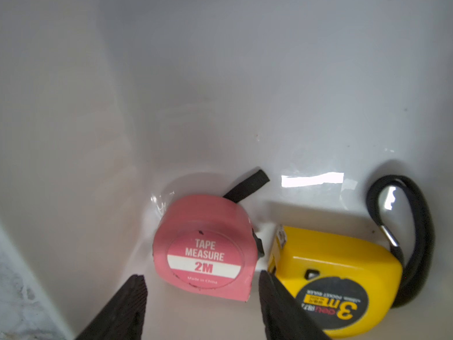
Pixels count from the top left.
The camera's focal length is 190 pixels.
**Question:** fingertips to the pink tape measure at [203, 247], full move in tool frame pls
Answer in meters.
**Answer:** 0.000 left, 0.009 up, 0.013 forward

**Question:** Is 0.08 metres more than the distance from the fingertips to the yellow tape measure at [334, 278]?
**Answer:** Yes.

